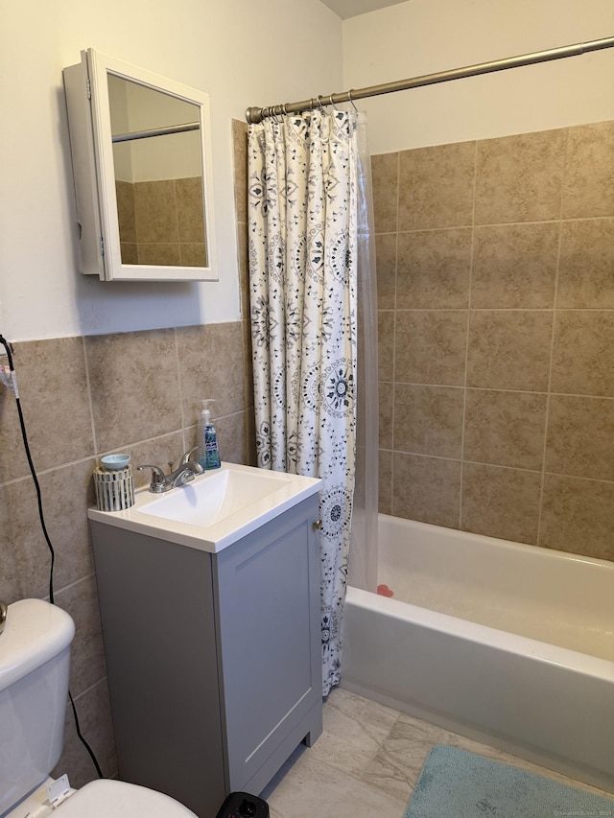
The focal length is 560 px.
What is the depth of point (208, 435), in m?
1.815
